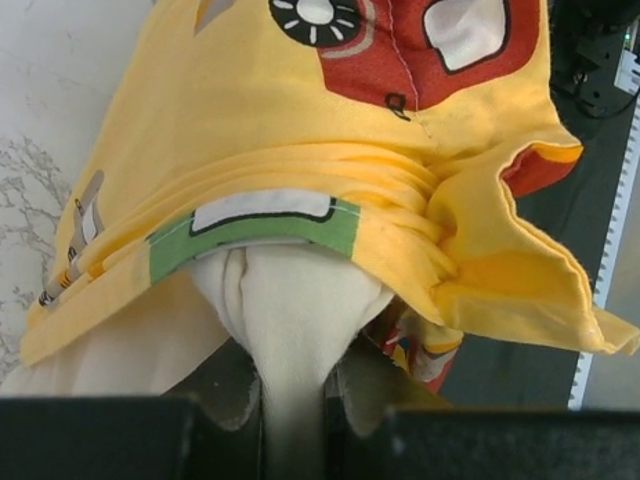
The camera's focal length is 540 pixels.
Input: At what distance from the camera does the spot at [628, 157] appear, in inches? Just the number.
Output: 18.5
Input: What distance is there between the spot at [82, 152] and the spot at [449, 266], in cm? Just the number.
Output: 30.5
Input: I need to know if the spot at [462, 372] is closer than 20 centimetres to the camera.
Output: No
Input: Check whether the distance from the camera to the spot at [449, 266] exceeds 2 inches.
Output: Yes
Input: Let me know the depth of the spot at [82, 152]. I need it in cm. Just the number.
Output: 34.7
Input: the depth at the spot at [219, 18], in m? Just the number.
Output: 0.108
